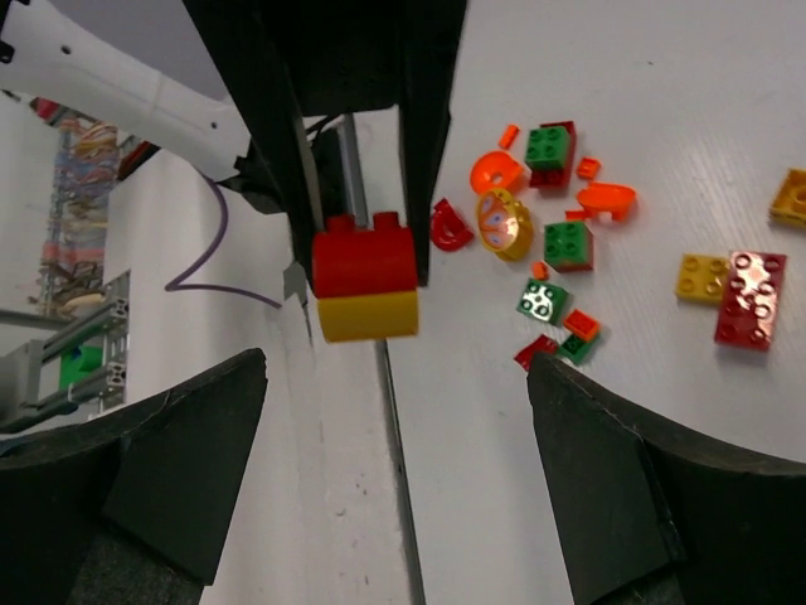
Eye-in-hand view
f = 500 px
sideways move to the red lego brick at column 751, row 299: right: 22.7 cm
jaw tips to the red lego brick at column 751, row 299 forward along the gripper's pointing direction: 12.8 cm
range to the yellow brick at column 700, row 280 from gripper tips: 30.2 cm
